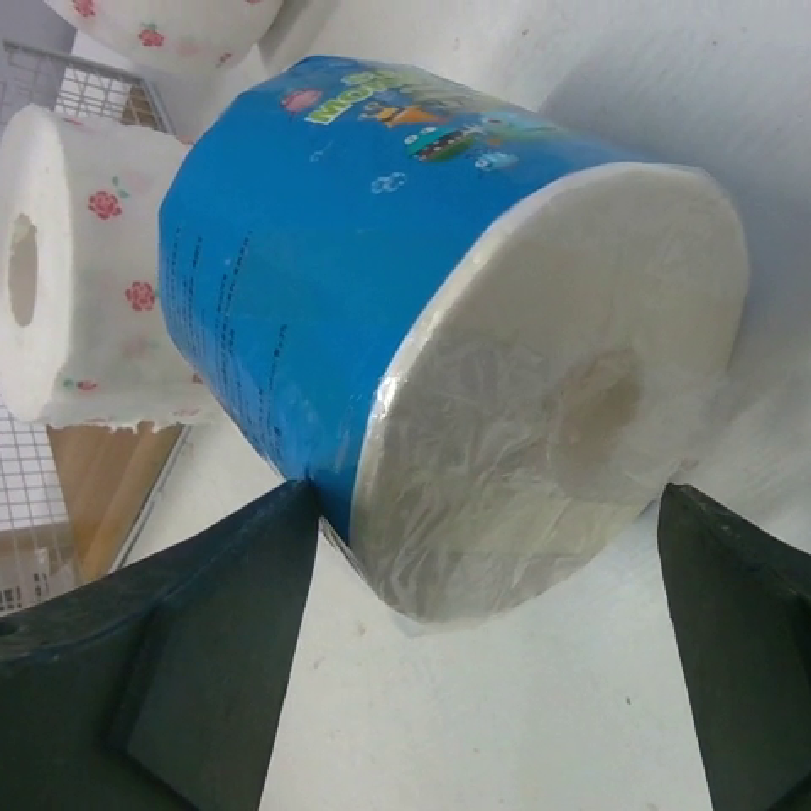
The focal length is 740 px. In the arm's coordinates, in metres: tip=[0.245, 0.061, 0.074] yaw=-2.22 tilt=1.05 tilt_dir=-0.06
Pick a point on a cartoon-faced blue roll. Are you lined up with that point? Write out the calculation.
Cartoon-faced blue roll: at (455, 279)
Where the gripper would land if lowered straight down: (486, 494)
Offset right in the image ≈ 0.018 m, ignoring height (the point only appears left of the landing spot because of the viewpoint)
Offset up in the image ≈ 0.040 m
Image right, in the arm's axes = (cos(yaw), sin(yaw)) = (cos(-2.22), sin(-2.22)) = (-0.605, -0.797)
Image up, in the arm's axes = (-sin(yaw), cos(yaw)) = (0.797, -0.605)
Move = offset right · image right + offset up · image up = 0.018 · (-0.605, -0.797) + 0.040 · (0.797, -0.605) = (0.021, -0.039) m
New position = tip + move = (0.245, 0.061) + (0.021, -0.039) = (0.266, 0.022) m
Distance to move = √(0.021² + (-0.039)²) = 0.044 m
Lined up (within 0.02 m)? 0.044 ≥ 0.02, so no
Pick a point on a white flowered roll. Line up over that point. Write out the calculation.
White flowered roll: at (92, 367)
Where the gripper would land if lowered straight down: (486, 494)
Offset right in the image ≈ -0.147 m
Offset up in the image ≈ 0.024 m
Image right, in the arm's axes = (cos(yaw), sin(yaw)) = (cos(-2.22), sin(-2.22)) = (-0.605, -0.797)
Image up, in the arm's axes = (-sin(yaw), cos(yaw)) = (0.797, -0.605)
Move = offset right · image right + offset up · image up = -0.147 · (-0.605, -0.797) + 0.024 · (0.797, -0.605) = (0.108, 0.103) m
New position = tip + move = (0.245, 0.061) + (0.108, 0.103) = (0.353, 0.164) m
Distance to move = √(0.108² + 0.103²) = 0.149 m
Already lined up (within 0.02 m)? 0.149 ≥ 0.02, so no
